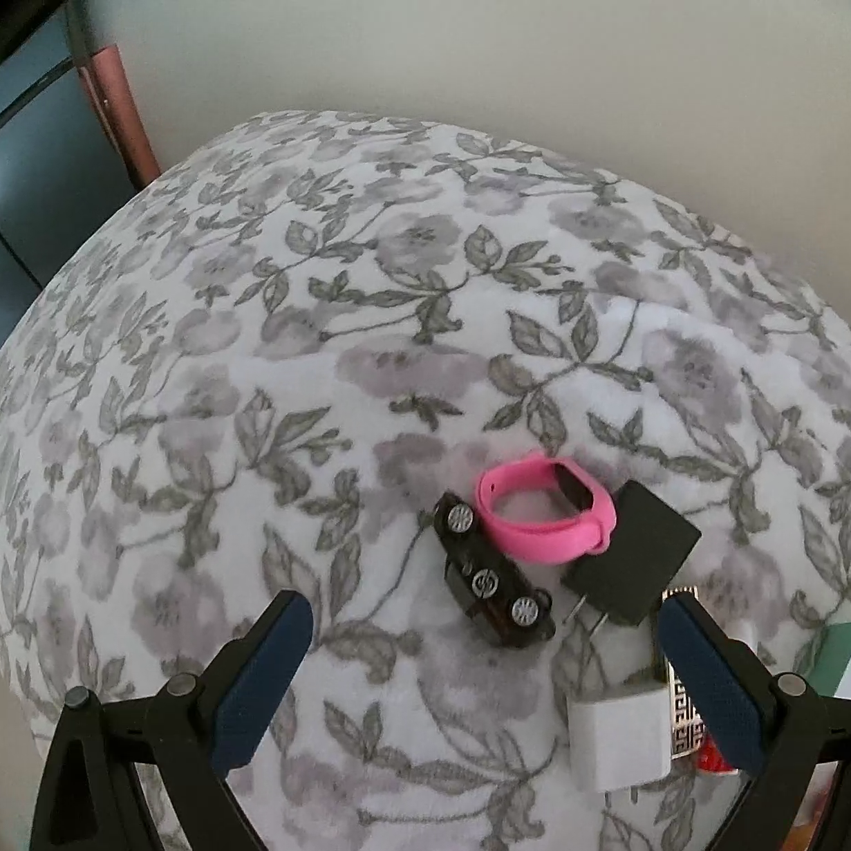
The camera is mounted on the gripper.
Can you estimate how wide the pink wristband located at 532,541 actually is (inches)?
That'd be about 2.0 inches.

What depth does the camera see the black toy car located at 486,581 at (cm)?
16.0 centimeters from the camera.

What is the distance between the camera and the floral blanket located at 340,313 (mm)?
It's roughly 244 millimeters from the lens.

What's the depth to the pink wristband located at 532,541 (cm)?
Depth: 15.4 centimeters.

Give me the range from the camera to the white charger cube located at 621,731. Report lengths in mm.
Estimated at 140 millimeters.

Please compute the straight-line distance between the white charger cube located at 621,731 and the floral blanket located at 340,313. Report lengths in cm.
It comes to 27.0 centimeters.

